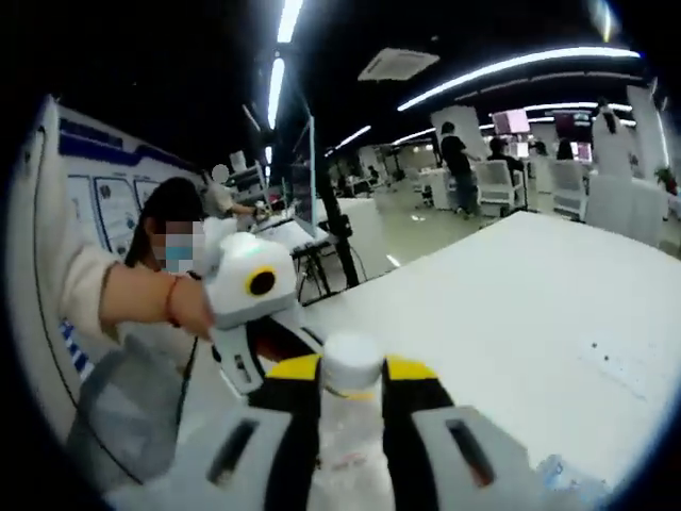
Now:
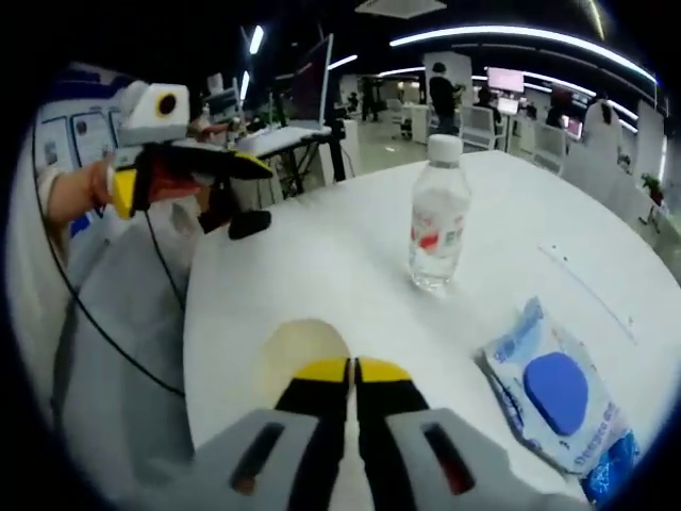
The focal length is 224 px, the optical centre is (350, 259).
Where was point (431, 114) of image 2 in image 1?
[448, 177]
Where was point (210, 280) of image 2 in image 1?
[205, 401]
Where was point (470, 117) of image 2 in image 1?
[486, 173]
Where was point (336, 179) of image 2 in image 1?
[348, 284]
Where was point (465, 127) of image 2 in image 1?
[483, 184]
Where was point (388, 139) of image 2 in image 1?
[413, 209]
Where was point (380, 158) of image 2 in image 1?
[406, 229]
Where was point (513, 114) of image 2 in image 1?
[525, 158]
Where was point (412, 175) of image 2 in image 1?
[427, 273]
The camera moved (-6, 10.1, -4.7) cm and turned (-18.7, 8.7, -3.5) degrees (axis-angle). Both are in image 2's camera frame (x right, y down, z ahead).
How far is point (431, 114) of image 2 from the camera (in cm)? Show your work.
Match in image 1: (448, 177)
Lens distortion: too large to triangulate
Depth by eye ≈ 305.7 cm
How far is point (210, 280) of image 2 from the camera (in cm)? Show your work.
Match in image 1: (205, 401)
Lens distortion: too large to triangulate
Depth by eye ≈ 33.3 cm
